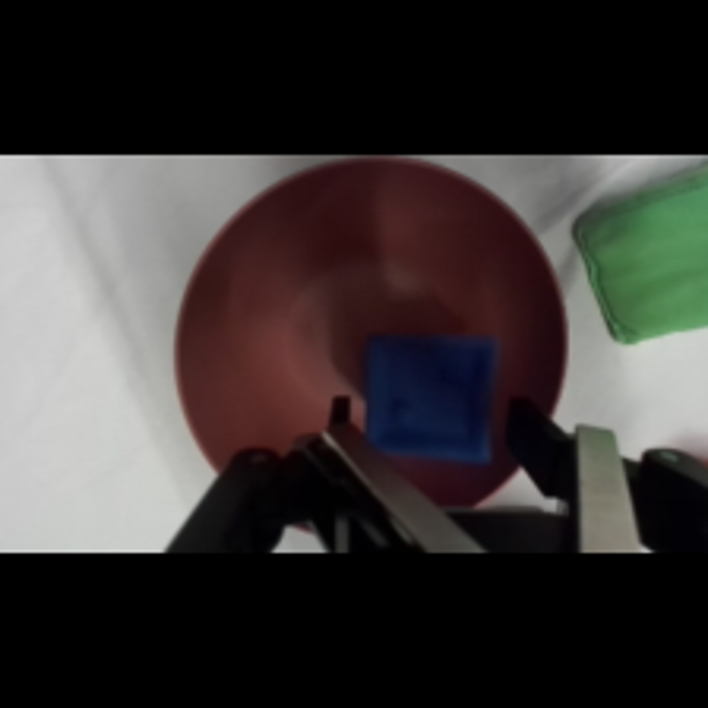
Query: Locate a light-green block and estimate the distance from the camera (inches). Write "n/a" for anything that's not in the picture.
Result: [652, 270], 8.0 inches
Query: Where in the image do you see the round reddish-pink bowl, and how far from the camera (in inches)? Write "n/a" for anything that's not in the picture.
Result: [270, 339], 8.4 inches
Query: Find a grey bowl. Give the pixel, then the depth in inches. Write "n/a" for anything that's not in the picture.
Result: n/a
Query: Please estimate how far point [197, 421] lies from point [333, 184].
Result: about 4.7 inches
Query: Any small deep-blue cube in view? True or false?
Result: true
